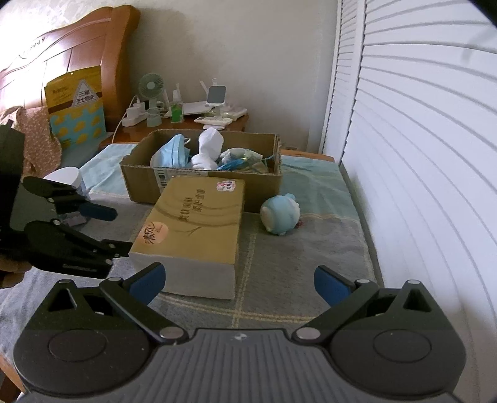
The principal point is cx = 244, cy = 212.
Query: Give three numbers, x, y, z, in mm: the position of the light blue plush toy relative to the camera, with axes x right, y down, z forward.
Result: (47, -1, 267)
